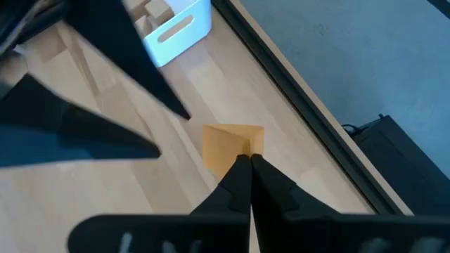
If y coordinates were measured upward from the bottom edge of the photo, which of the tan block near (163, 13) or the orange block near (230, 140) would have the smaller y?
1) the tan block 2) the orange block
2
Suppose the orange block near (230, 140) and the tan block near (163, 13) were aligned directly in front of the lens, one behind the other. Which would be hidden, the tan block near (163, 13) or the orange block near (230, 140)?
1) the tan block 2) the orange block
1
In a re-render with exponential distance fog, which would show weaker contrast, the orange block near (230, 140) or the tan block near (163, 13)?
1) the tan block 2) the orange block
1
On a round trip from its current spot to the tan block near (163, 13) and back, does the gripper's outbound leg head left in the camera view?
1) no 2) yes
2
